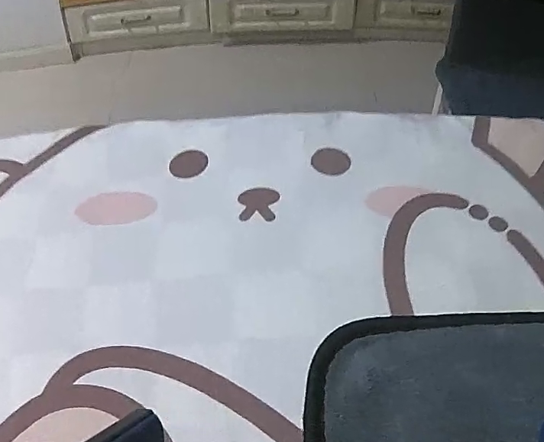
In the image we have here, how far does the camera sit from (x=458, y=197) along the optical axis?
32.4 centimetres

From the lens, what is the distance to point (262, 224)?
314mm

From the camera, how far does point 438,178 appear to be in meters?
0.335

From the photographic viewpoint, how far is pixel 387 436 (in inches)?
8.52

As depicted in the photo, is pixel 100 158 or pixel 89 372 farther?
pixel 100 158

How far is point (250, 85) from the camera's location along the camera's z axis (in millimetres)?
1721

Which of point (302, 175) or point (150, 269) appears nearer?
point (150, 269)

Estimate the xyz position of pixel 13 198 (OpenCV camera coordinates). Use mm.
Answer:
(-165, -17, 338)

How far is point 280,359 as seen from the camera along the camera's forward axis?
0.257 m

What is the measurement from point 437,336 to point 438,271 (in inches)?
1.80

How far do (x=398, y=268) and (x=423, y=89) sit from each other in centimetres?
153.2

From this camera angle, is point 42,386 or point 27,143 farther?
point 27,143

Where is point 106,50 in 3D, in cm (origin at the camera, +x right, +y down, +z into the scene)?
(-58.8, -60.3, 188.9)

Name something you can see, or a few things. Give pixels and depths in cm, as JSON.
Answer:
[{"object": "grey-blue towel", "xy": [514, 398], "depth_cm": 22.6}]

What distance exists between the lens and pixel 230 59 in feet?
5.992

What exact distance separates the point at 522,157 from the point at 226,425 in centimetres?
25.4

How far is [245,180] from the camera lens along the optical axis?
339 millimetres

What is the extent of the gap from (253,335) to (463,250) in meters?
0.123
